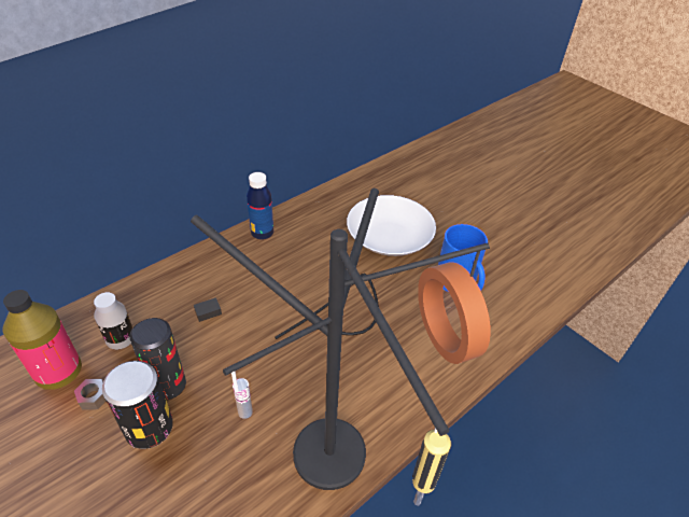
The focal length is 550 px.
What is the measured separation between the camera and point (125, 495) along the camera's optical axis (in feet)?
2.34

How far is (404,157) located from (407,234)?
0.893 ft

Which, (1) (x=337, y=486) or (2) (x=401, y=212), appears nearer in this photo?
(1) (x=337, y=486)

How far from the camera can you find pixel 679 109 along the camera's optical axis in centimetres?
144.8

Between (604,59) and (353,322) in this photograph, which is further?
(604,59)

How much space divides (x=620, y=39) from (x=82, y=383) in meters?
1.54

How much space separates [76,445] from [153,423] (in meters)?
0.13

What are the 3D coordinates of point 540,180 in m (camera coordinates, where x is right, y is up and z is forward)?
(0.449, 0.178, 1.243)

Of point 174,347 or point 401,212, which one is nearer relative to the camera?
point 174,347

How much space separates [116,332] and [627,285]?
1.62 m

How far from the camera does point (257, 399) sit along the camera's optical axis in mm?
821

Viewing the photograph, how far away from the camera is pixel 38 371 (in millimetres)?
785

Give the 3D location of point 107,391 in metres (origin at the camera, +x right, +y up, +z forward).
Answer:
(-0.294, -0.165, 0.684)

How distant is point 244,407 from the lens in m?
0.53

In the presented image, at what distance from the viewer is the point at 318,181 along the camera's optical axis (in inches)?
105.82

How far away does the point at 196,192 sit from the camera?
2.59 m

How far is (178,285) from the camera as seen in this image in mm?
974
